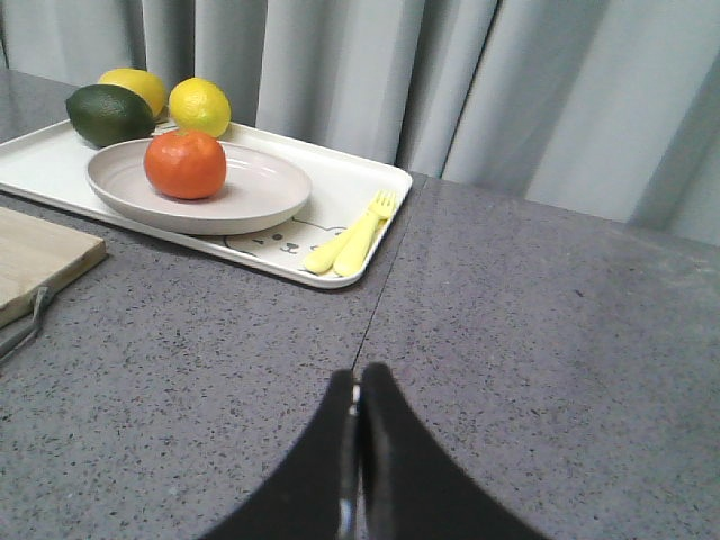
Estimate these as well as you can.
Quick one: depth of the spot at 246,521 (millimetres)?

65 millimetres

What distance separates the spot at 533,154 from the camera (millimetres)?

626 millimetres

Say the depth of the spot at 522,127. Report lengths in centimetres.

61.2 centimetres

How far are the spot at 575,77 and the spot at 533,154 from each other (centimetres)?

9.1 centimetres

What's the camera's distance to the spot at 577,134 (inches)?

23.7 inches

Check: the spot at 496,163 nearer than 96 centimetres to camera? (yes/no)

Yes

